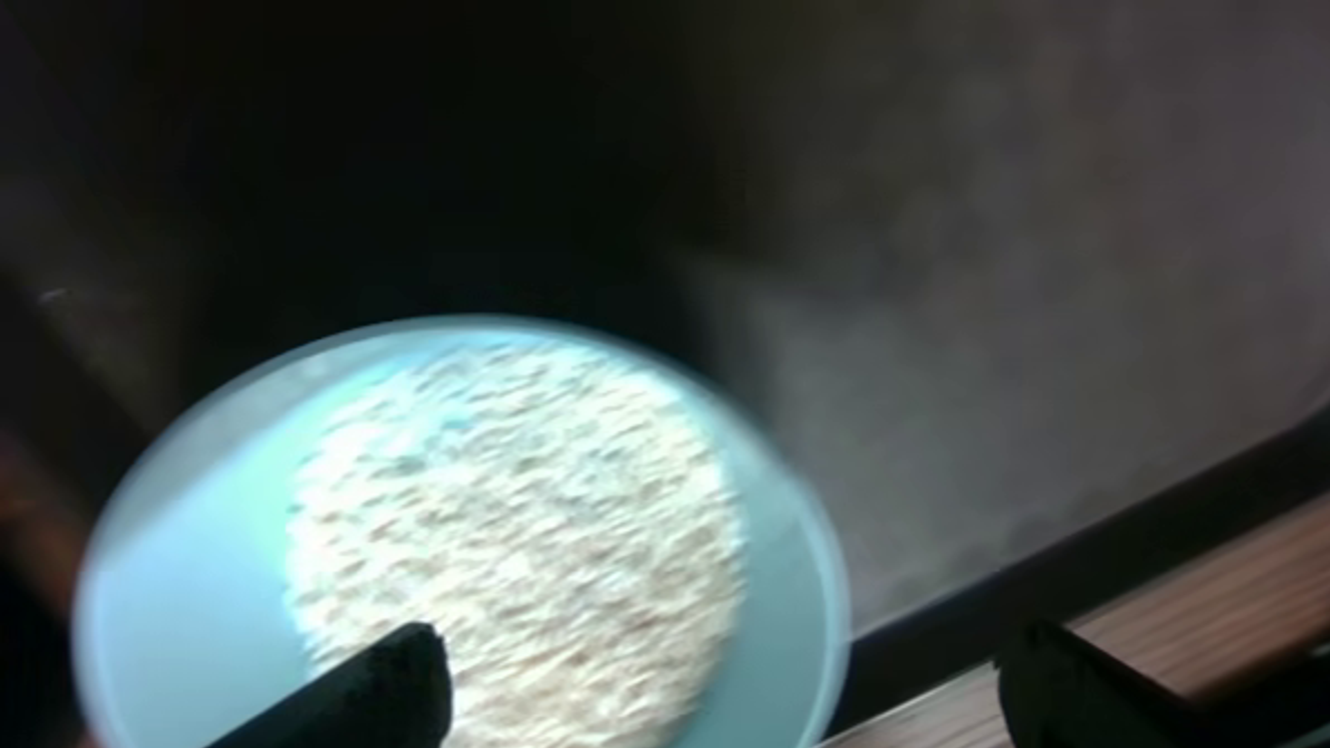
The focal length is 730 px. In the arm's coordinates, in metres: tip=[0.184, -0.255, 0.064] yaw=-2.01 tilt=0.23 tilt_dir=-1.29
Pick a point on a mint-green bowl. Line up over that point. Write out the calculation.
Mint-green bowl: at (190, 659)
Spot straight below the gripper: (670, 494)
Error right in the picture ≈ -0.084 m
Error up in the picture ≈ -0.019 m
Picture right, in the arm's axes = (cos(yaw), sin(yaw)) = (cos(-2.01), sin(-2.01)) = (-0.425, -0.905)
Picture up, in the arm's axes = (-sin(yaw), cos(yaw)) = (0.905, -0.425)
Move = error right × picture right + error up × picture up = -0.084 × (-0.425, -0.905) + (-0.019) × (0.905, -0.425) = (0.019, 0.084) m
New position = tip + move = (0.184, -0.255) + (0.019, 0.084) = (0.203, -0.171) m
Distance to move = √(0.019² + 0.084²) = 0.086 m
Lined up before moving (within 0.02 m)? 0.086 ≥ 0.02, so no
